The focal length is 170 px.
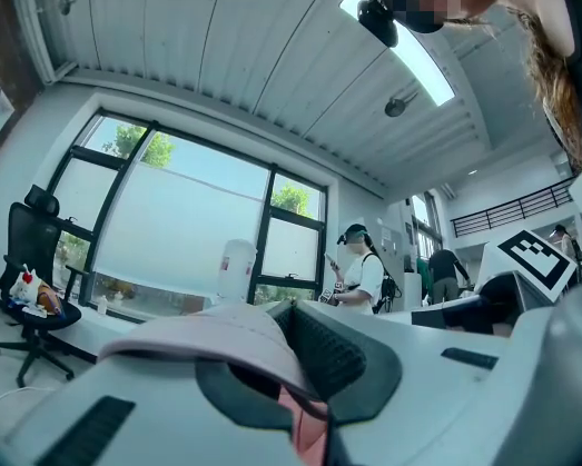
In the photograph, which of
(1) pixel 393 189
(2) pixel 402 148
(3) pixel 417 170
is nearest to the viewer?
(2) pixel 402 148

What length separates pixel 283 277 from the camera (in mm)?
2101

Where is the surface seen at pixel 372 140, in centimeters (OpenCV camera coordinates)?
(116.5, -129.8, 205.3)

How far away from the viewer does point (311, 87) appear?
1.450 m

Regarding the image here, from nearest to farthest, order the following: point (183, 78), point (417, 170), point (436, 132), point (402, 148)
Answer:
1. point (183, 78)
2. point (436, 132)
3. point (402, 148)
4. point (417, 170)

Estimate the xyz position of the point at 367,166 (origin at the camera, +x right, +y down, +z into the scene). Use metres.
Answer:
(1.310, -1.117, 2.579)

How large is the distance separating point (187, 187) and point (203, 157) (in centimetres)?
47.8

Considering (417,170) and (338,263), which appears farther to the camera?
(417,170)

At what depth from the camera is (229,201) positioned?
199.8 centimetres

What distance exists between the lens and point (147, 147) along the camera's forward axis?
1.552m

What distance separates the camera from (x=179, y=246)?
163.8 centimetres

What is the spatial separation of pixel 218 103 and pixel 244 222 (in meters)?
1.542

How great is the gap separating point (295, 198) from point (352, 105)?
4.839 feet

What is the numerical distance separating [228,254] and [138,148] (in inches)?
68.90

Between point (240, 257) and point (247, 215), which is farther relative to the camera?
point (247, 215)

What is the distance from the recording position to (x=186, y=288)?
1604 millimetres

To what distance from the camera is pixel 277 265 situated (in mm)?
2100

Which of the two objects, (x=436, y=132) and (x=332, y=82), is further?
(x=436, y=132)

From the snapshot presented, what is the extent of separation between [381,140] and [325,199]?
1.235 metres

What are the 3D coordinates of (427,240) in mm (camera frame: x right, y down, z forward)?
(4294, 326, 4480)

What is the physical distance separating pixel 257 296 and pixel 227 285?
758mm

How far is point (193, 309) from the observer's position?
1609 mm

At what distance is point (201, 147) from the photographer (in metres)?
1.922
